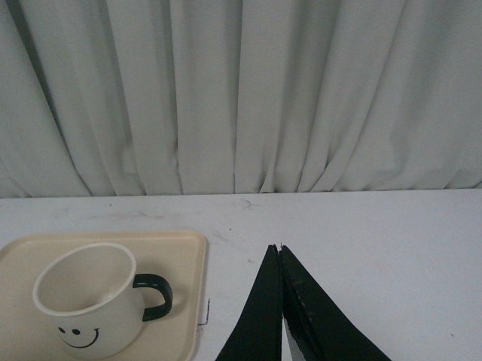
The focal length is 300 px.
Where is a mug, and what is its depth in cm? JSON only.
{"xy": [89, 315], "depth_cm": 26.1}
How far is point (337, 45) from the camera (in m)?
0.398
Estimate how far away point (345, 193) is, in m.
0.577
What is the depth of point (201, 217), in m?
0.519
